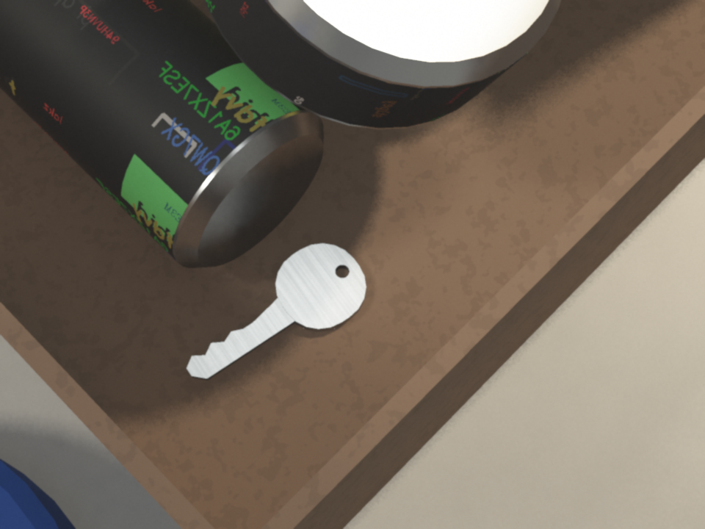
Camera-to-key at <295, 303> range? No need to be exact. About 30 cm.
Estimate, in the real 3D scene, the distance from pixel <398, 211> to the key at <295, 303>. No need to be exact. About 4 cm.
Of pixel <280, 447> and pixel <110, 449>, is the latter farther from the camera? Nope.
Quick one: depth of pixel <369, 375>? No need to be exact. About 30 cm.
How far does the camera sit from pixel <416, 260>? No need to be exact. About 31 cm.
